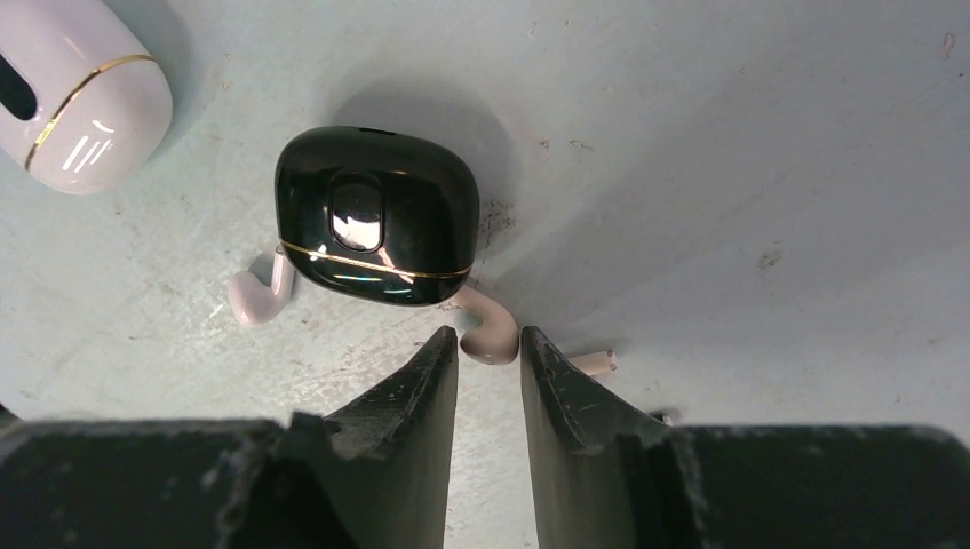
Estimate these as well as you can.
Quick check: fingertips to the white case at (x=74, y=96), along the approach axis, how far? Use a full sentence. The along-axis distance from the fingertips to the white case at (x=74, y=96) works out to 29 mm.
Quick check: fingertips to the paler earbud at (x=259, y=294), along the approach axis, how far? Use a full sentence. The along-axis distance from the fingertips to the paler earbud at (x=259, y=294) works out to 14 mm.
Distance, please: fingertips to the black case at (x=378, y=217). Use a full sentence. From the fingertips, the distance to the black case at (x=378, y=217) comes to 52 mm.
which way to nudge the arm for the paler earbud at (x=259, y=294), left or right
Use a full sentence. In this image, the paler earbud at (x=259, y=294) sits on the gripper's left.
